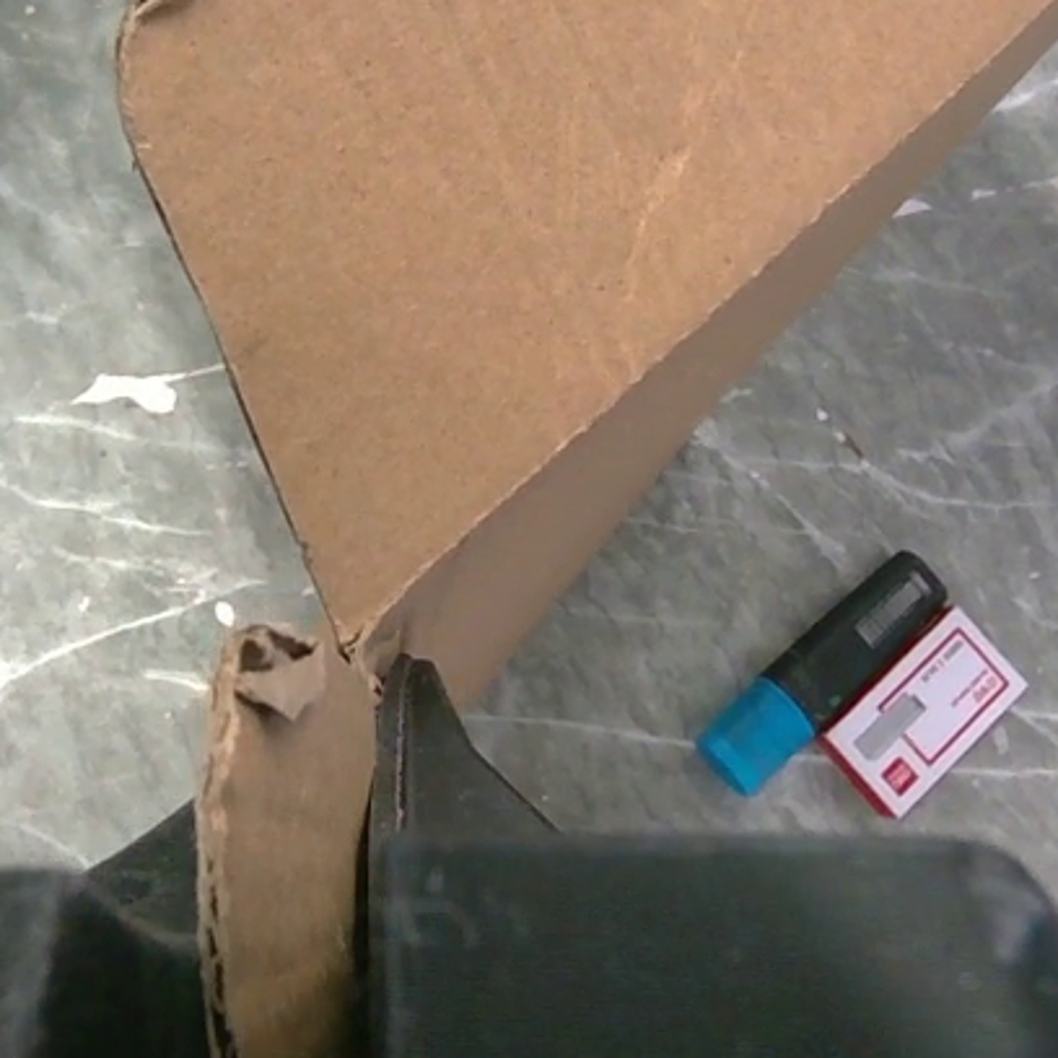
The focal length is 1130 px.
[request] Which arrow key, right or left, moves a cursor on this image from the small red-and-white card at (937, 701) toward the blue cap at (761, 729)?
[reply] left
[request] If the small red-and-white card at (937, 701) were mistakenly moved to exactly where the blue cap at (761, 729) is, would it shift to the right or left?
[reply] left
